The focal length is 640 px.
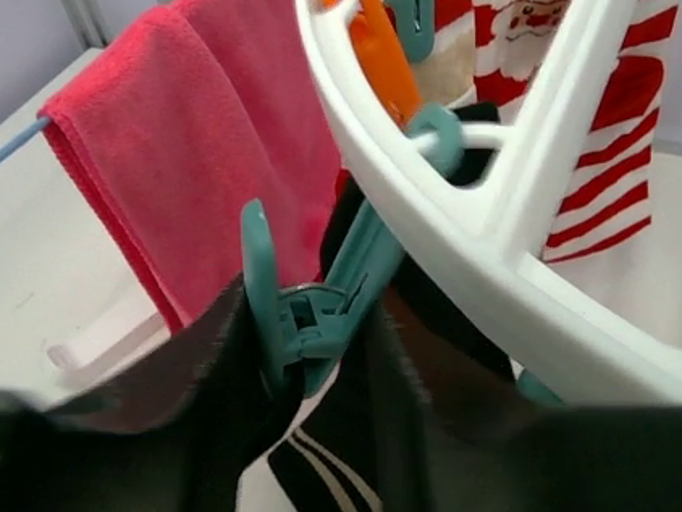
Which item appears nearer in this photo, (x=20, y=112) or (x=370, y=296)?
(x=370, y=296)

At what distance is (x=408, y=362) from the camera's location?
9.6 centimetres

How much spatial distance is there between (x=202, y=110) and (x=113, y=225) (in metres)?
0.075

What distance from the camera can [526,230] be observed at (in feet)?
0.350

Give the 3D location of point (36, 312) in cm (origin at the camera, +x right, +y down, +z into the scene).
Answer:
(-25.4, 4.7, 52.1)

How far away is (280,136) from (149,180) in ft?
0.377

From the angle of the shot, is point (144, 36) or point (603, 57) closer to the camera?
point (603, 57)

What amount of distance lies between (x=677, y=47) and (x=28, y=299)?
575mm

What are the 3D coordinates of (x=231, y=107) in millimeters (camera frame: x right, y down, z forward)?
(-58, -80, 333)

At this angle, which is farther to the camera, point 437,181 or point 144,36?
point 144,36

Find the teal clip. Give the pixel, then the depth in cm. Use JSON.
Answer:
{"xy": [320, 299], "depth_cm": 13.4}

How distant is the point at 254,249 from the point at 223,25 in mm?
245

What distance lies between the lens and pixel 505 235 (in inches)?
4.07

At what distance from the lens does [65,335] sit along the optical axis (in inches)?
19.83

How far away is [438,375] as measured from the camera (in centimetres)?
9.1

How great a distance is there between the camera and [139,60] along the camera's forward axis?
0.896 feet

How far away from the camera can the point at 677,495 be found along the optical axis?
0.032 meters

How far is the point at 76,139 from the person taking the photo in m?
0.252
